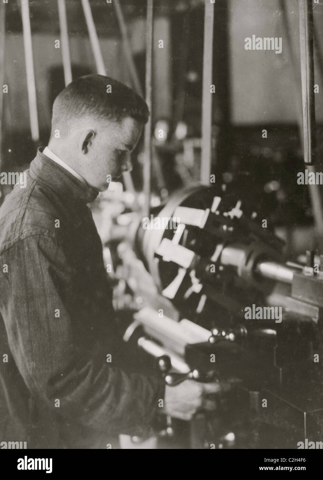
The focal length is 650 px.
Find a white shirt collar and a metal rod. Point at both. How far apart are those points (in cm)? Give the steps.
White shirt collar: at (62, 164), depth ≈ 134.4 cm
Metal rod: at (162, 352), depth ≈ 141.3 cm
Gap in the image plane ≈ 45.3 cm
Depth gap = 141.3 − 134.4 = 6.9 cm
Total distance = √(gap in the image plane² + depth gap²) = √(45.3² + 6.9²) = 45.8 cm
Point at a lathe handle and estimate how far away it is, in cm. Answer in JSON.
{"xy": [181, 377], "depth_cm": 137.2}
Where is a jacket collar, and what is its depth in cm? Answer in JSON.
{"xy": [60, 179], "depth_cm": 131.3}
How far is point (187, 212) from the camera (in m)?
1.405
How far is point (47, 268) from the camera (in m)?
1.287
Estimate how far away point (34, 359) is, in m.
1.319
